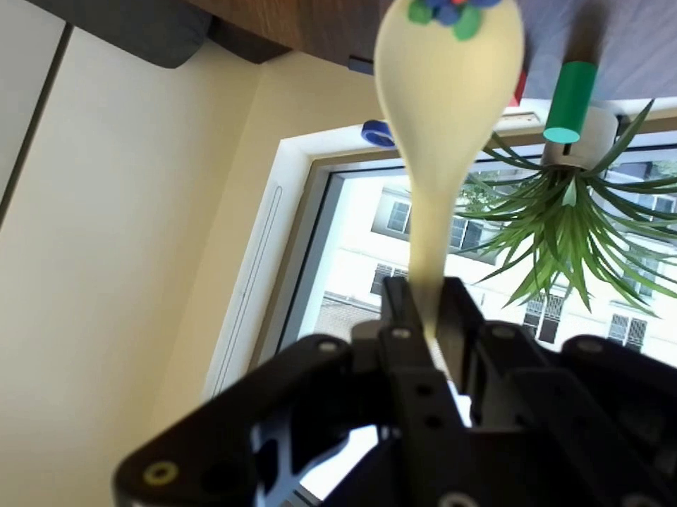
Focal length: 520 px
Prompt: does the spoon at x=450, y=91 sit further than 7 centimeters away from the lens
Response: yep

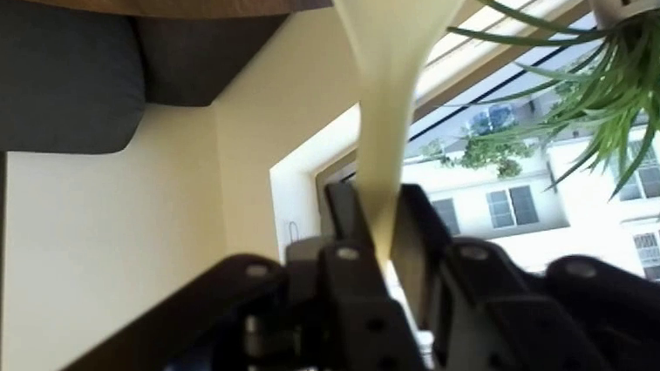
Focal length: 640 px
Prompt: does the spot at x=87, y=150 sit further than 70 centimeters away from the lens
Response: yep

